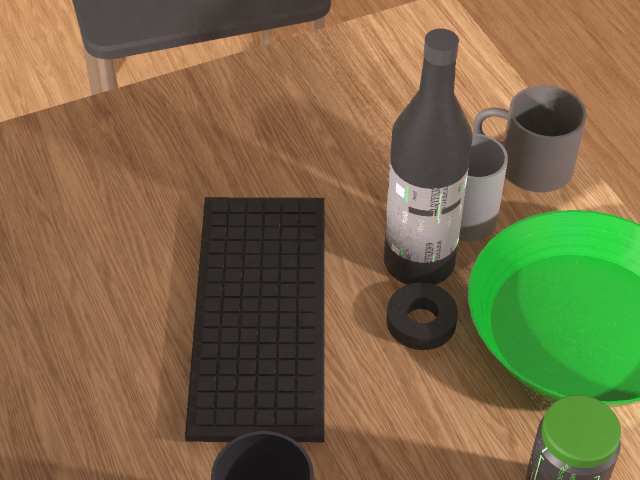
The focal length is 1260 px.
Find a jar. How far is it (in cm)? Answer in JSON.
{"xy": [575, 441], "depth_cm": 103.8}
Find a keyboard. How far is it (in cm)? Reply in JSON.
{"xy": [259, 321], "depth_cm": 126.3}
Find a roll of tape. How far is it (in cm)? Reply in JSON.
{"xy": [417, 330], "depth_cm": 125.0}
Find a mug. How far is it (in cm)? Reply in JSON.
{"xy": [537, 152], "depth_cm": 135.2}
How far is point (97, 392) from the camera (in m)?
1.224
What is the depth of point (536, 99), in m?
1.397
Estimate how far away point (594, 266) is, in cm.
132.4
